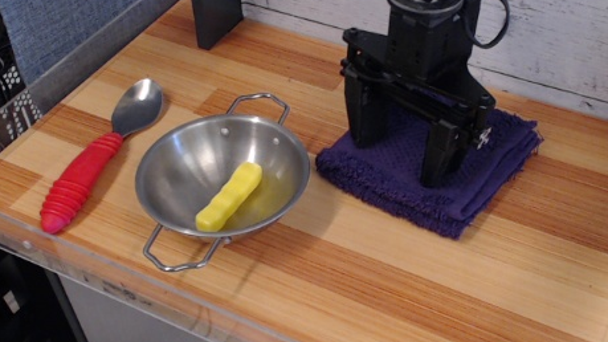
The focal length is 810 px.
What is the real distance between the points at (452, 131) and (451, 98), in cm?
1.8
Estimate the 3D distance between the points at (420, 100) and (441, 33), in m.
0.045
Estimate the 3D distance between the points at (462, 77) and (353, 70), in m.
0.066
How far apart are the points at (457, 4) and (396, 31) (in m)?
0.037
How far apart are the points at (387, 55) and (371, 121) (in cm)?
5.9
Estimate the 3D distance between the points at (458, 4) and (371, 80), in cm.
7.8
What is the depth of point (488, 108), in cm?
42.1
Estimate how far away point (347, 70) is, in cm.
46.7
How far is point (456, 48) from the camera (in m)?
0.441
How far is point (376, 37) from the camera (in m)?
0.466
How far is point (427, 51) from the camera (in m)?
0.420
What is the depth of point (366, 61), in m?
0.466
